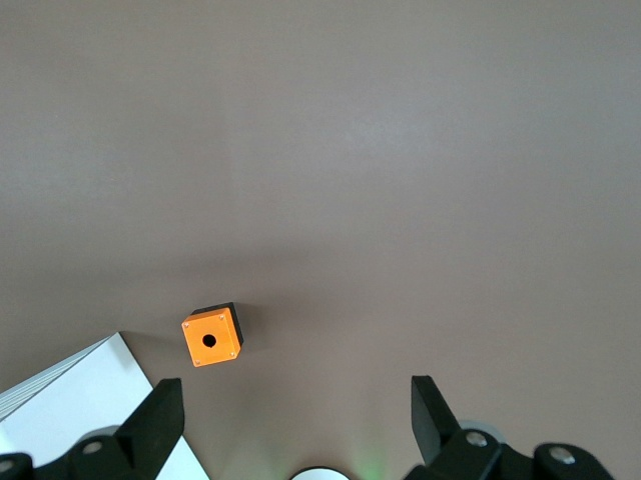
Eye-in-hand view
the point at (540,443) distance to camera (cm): 72
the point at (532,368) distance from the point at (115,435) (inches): 30
